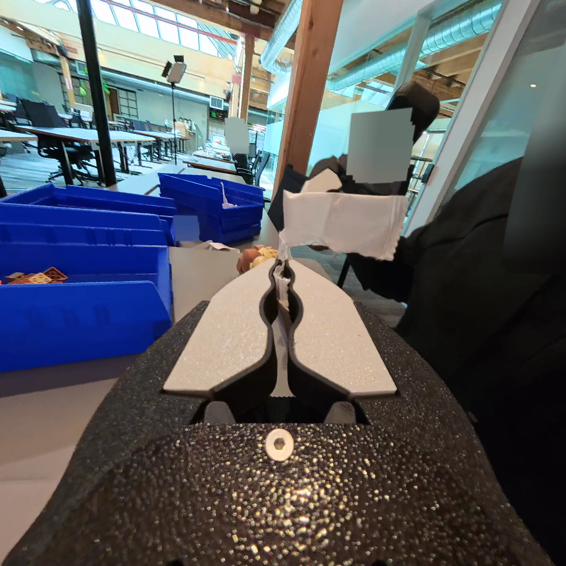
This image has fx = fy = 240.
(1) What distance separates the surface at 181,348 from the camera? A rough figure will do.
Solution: 3 inches.
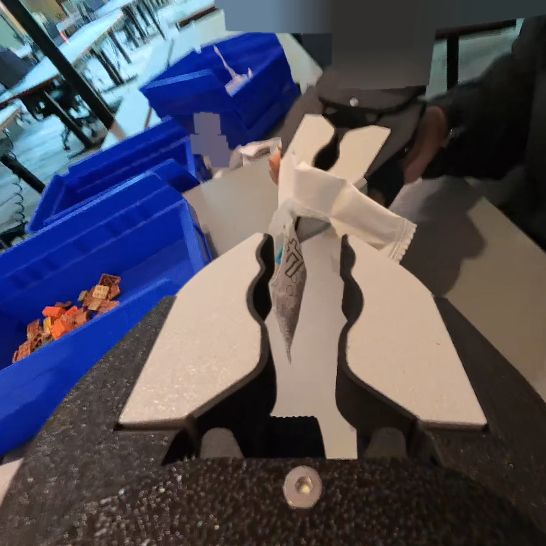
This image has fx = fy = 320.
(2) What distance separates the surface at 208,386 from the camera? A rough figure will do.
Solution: 3 inches.
